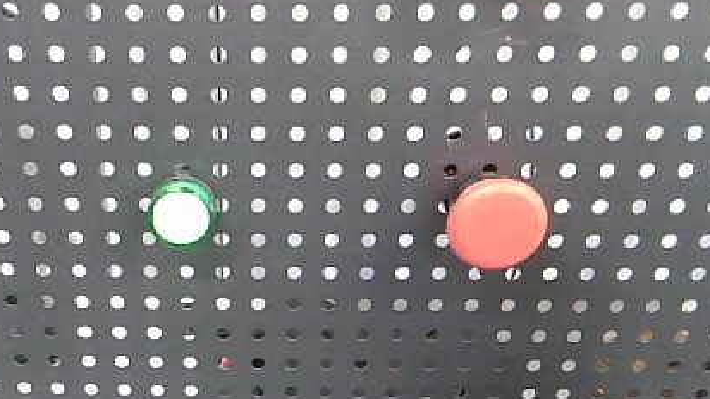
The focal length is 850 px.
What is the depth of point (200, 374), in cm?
39.5
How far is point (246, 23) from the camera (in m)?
0.324
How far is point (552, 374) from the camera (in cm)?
39.3
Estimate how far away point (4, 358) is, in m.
0.394
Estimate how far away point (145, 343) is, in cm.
38.9
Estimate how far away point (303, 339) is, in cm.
38.5
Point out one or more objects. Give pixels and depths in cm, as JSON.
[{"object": "green illuminated push button", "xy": [183, 212], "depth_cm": 34.6}]
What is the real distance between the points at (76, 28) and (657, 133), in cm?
23.5
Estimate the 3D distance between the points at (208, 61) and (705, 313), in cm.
24.5
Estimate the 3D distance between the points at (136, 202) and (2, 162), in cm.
5.7
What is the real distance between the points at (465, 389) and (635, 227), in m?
0.103
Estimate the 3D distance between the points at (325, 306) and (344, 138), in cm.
7.8
